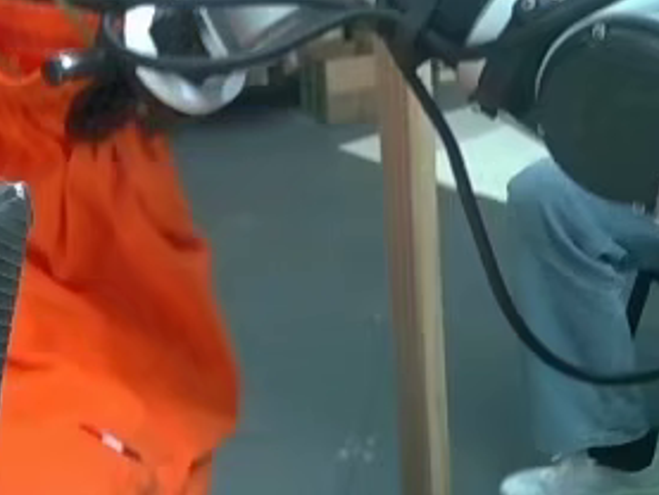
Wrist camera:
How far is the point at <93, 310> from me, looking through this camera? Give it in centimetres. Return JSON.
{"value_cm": 51.1}

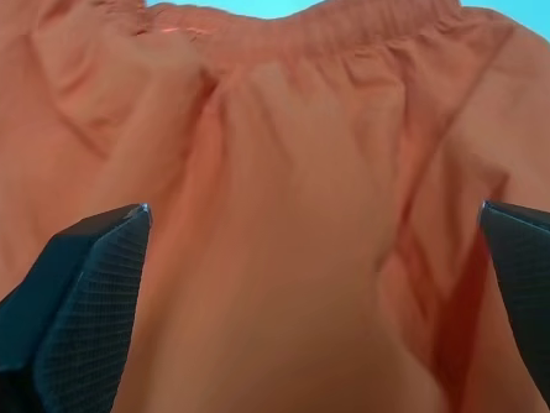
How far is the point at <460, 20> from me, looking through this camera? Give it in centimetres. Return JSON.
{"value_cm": 21.0}

